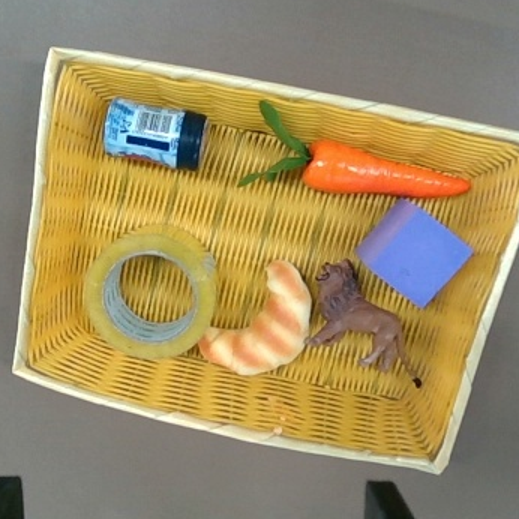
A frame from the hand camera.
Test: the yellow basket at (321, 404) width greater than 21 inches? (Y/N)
N
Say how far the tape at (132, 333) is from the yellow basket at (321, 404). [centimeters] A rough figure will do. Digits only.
18
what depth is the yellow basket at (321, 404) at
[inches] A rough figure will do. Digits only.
21
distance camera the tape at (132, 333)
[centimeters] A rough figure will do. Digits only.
51
